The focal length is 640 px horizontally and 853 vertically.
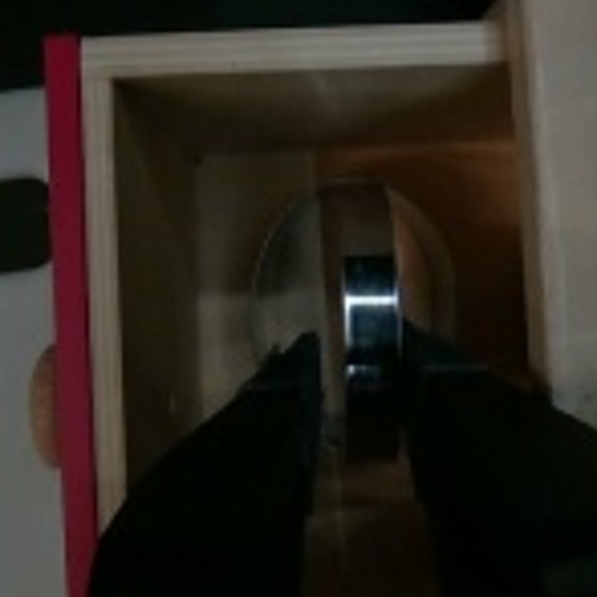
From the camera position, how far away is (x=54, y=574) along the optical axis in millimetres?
203

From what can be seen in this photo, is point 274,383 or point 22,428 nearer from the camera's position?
point 274,383

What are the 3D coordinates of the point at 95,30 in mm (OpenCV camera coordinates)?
(-61, -61, 193)

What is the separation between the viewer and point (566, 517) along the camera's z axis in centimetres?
7.3

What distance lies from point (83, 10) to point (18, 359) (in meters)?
0.083

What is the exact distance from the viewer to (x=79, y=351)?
4.39 inches

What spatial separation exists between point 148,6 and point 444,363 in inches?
5.11

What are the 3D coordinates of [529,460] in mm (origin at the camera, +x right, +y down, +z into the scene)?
(31, 16, 84)

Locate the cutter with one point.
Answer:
(371,290)

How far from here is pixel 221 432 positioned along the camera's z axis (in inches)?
3.84

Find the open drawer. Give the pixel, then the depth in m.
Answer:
[213, 257], 0.186 m

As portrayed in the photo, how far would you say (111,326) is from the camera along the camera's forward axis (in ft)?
0.365

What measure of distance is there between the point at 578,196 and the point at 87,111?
0.084m

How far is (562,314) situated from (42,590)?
0.173 metres

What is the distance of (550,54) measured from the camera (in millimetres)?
104

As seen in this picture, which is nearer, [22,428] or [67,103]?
[67,103]

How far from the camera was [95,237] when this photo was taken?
111 millimetres

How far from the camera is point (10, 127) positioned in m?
0.197

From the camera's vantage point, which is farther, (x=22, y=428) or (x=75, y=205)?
(x=22, y=428)
